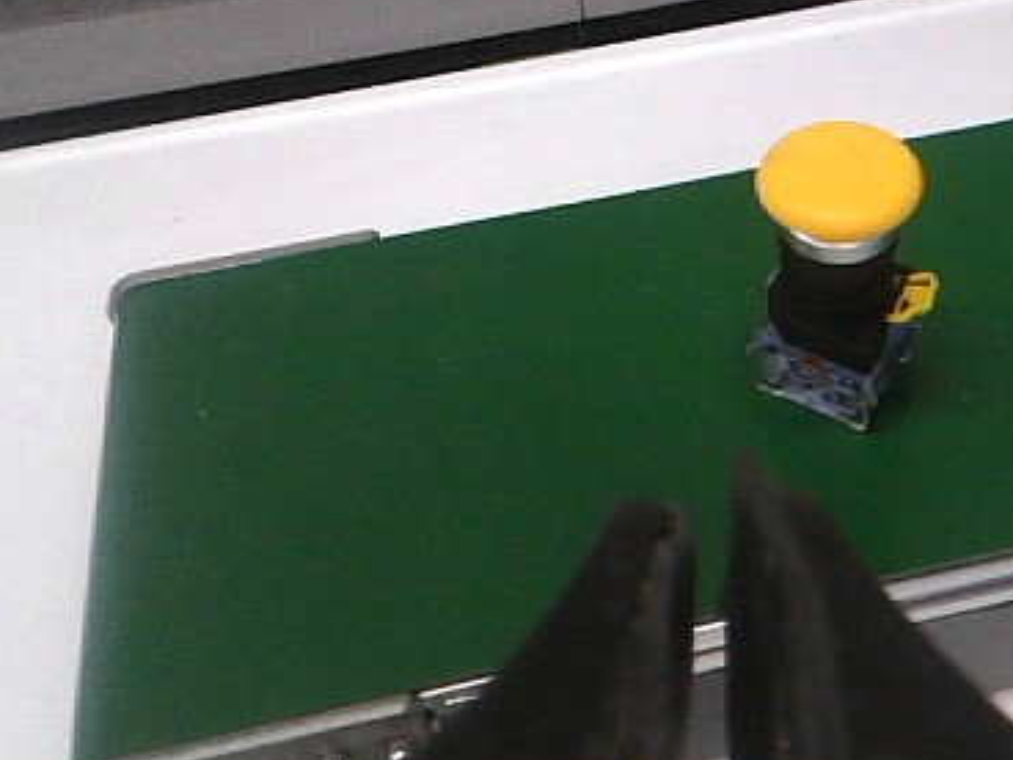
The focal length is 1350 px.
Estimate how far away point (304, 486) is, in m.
0.348
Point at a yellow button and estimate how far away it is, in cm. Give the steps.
Position in the image: (840, 183)
Edges: (758, 181), (923, 181)
Span in the image = 923 − 758 = 165 px
Physical span ≈ 3.6 cm
Depth = focal length × physical span ÷ span in the image = 1350 × 3.6 ÷ 165 = 29.5 cm
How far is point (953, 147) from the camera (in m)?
0.421
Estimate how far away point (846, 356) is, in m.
0.328
